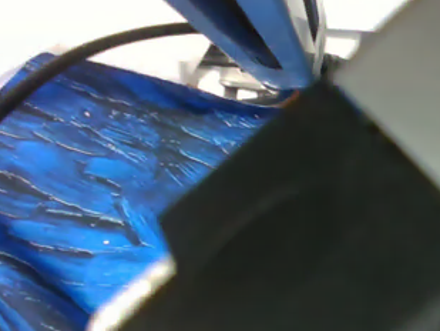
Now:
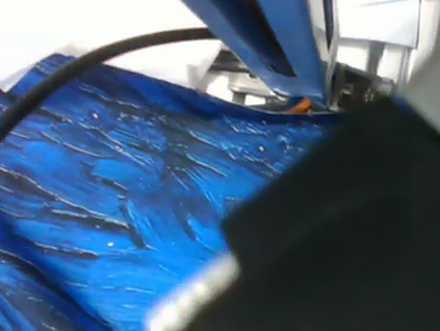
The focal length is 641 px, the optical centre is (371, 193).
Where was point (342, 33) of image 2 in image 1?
[329, 24]
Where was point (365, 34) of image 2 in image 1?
[355, 26]
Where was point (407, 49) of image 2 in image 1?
hidden
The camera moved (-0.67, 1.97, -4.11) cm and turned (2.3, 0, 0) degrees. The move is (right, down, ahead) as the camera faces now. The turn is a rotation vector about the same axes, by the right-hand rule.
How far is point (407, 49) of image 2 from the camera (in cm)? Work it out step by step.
In image 1: hidden, so can't triangulate
Estimated depth ≈ 45.0 cm
